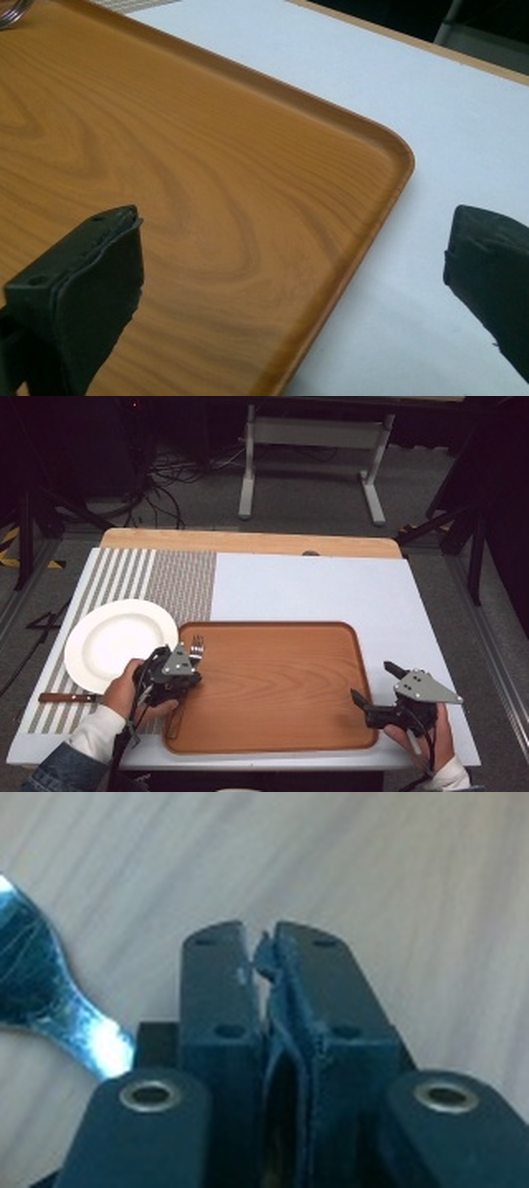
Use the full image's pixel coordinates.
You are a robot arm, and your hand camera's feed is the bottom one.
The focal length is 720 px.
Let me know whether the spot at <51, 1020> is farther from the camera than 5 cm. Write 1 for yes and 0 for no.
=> 1
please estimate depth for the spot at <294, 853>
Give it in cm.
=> approximately 12.4 cm
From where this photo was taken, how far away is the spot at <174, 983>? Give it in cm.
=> approximately 11.7 cm
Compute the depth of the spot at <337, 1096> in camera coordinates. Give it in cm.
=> approximately 8.2 cm
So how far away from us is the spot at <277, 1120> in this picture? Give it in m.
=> approximately 0.093 m
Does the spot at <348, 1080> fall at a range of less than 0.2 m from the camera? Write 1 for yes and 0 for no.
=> 1
